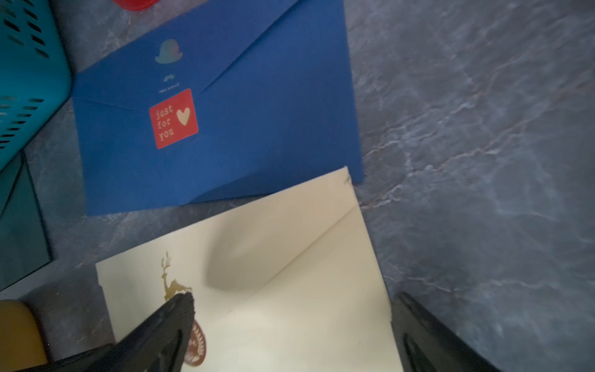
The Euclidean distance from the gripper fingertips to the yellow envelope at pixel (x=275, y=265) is 2.6 cm.
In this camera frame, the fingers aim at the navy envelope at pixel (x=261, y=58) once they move up.
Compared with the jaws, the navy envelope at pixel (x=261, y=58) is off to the left.
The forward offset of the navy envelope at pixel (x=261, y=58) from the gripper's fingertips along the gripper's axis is 6.7 cm.
